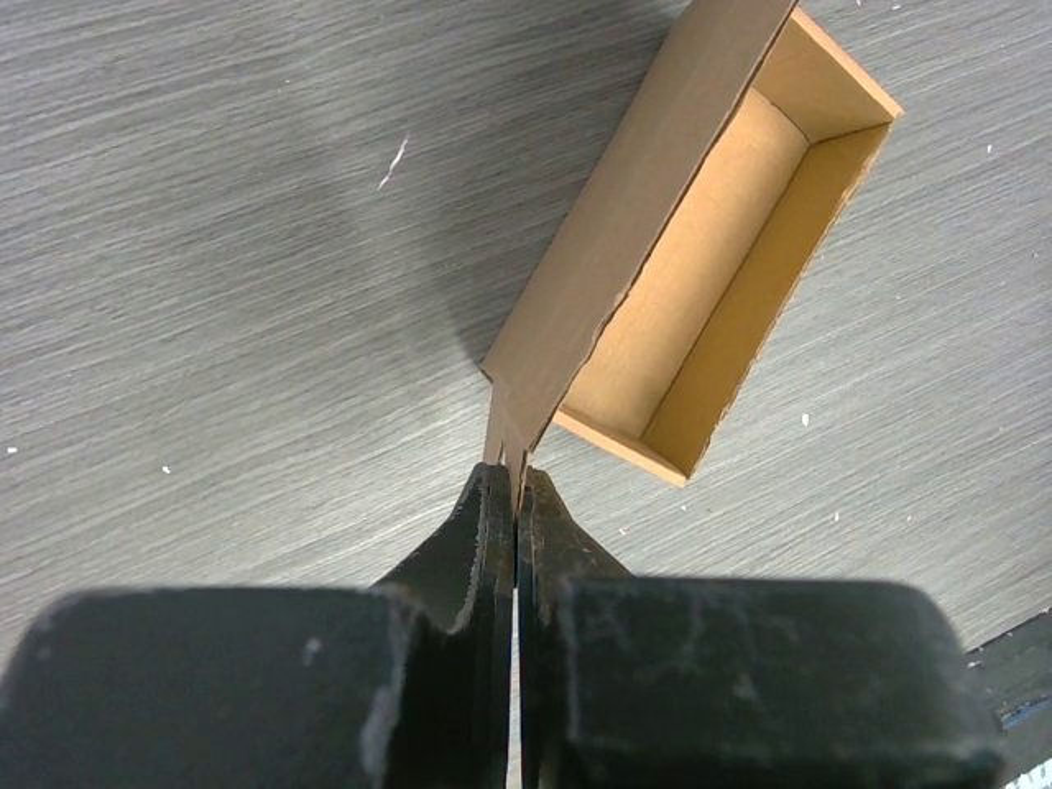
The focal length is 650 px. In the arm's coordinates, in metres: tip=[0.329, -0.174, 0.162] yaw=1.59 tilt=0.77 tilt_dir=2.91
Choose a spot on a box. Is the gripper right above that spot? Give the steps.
Box: pixel (753, 127)
Going straight down, the gripper lands at: (439, 396)
Offset right in the picture ≈ 0.142 m
Offset up in the picture ≈ 0.120 m
Picture right, in the arm's axes = (cos(yaw), sin(yaw)) = (cos(1.59), sin(1.59)) = (-0.019, 1.000)
Picture up, in the arm's axes = (-sin(yaw), cos(yaw)) = (-1.000, -0.019)
Move = offset right × picture right + offset up × picture up = 0.142 × (-0.019, 1.000) + 0.120 × (-1.000, -0.019) = (-0.123, 0.140) m
Goal = tip + move = (0.329, -0.174) + (-0.123, 0.140) = (0.206, -0.034) m
Length of the move = √((-0.123)² + 0.140²) = 0.186 m
Lined up (within 0.02 m)? 0.186 ≥ 0.02, so no
